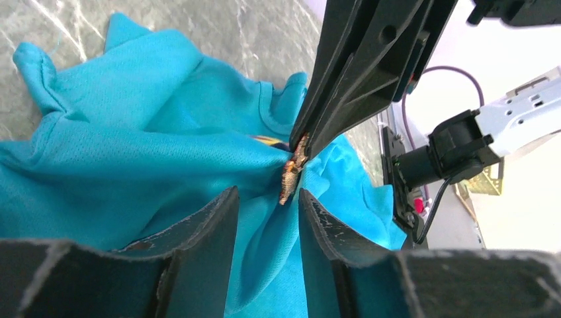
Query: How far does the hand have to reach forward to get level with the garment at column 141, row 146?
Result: Still 6 mm.
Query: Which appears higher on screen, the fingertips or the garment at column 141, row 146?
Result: In the 2D image, the garment at column 141, row 146 appears higher than the fingertips.
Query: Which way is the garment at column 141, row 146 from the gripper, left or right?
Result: Left.
